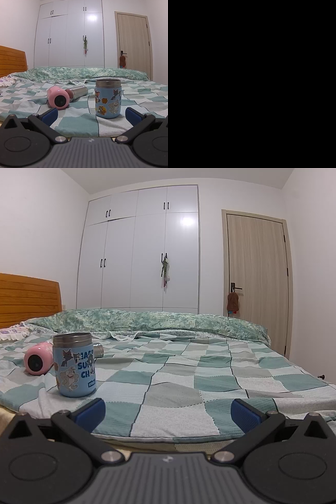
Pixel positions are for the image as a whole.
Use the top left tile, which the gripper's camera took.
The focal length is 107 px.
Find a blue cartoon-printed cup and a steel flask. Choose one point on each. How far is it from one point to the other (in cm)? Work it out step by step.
Blue cartoon-printed cup: pixel (108, 98), depth ≈ 29.0 cm
Steel flask: pixel (77, 93), depth ≈ 51.9 cm
Gap in the image plane ≈ 11.5 cm
Depth gap = 51.9 - 29.0 = 22.9 cm
Distance = √(gap in the image plane² + depth gap²) = √(11.5² + 22.9²) = 25.6 cm
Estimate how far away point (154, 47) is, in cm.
219.0
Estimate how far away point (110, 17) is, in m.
2.23
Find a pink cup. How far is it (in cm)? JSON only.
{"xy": [58, 98], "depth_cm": 37.1}
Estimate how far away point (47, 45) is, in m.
2.31
